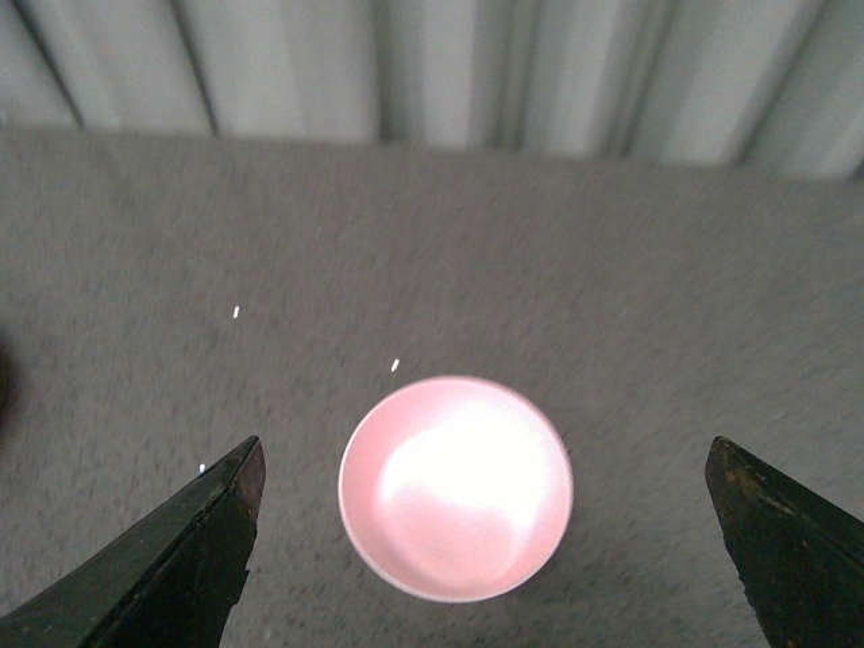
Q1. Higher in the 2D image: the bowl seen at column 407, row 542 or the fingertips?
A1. the fingertips

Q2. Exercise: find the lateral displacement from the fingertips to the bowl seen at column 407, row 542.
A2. left by 0.02 metres

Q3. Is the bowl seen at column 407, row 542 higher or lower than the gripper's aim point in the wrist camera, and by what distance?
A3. down by 0.18 metres

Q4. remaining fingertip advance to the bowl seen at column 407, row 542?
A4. 0.12 metres

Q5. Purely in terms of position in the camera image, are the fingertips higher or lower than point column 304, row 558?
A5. higher

